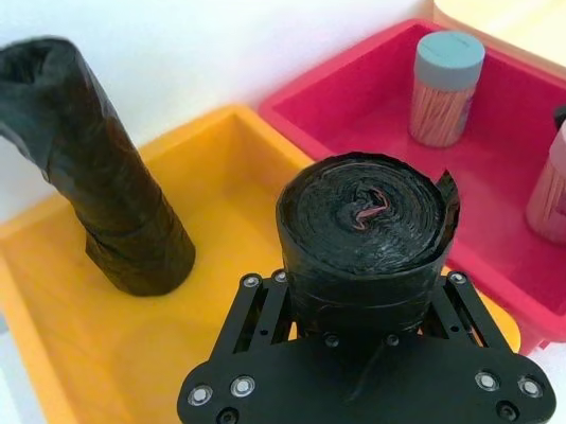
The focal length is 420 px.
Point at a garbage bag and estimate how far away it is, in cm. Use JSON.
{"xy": [59, 119], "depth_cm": 17.4}
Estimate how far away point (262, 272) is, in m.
0.285
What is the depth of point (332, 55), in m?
0.342
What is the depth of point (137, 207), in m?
0.226
